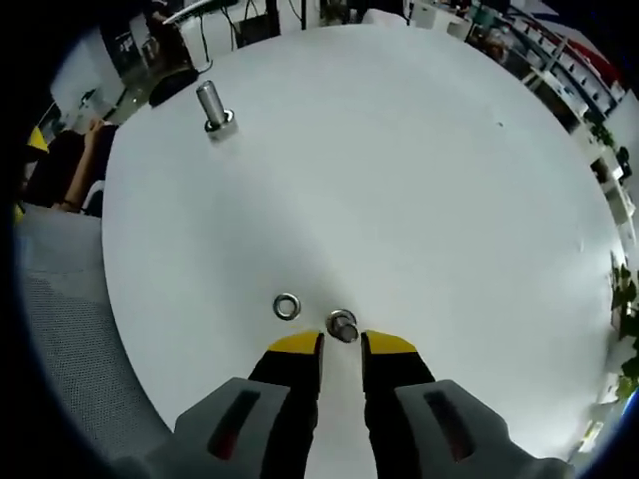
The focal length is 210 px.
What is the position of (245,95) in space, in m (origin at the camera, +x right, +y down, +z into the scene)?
(-0.102, -0.191, 0.223)

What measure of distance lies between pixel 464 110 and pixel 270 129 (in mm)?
274

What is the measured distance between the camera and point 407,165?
0.579 ft

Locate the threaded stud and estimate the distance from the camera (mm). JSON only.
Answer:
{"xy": [212, 109], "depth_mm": 164}

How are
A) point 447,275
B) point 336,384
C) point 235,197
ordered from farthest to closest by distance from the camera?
point 235,197 → point 447,275 → point 336,384

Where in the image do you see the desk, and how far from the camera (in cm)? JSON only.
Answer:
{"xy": [419, 180], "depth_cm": 17.1}

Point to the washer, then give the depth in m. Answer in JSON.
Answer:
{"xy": [286, 306], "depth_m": 0.141}

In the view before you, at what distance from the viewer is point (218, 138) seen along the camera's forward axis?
196mm

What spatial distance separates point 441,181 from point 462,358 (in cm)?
15.9

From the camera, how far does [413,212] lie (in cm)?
16.1

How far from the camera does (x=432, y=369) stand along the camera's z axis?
12.0 centimetres

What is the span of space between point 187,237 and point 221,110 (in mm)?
131

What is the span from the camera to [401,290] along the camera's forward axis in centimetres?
14.1

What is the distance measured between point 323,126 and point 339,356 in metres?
0.21

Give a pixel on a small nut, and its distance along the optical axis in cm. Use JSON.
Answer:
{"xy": [343, 326], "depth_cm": 12.8}

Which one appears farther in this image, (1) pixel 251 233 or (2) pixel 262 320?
(1) pixel 251 233

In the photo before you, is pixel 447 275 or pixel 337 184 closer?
pixel 447 275

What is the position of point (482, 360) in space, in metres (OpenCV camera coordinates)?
(0.135, 0.103, 0.117)

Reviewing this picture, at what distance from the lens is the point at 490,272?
14.1 centimetres

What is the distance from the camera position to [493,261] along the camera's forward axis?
0.14 m

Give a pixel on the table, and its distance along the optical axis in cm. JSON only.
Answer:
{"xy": [399, 180], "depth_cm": 17.1}

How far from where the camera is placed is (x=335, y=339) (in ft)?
0.43
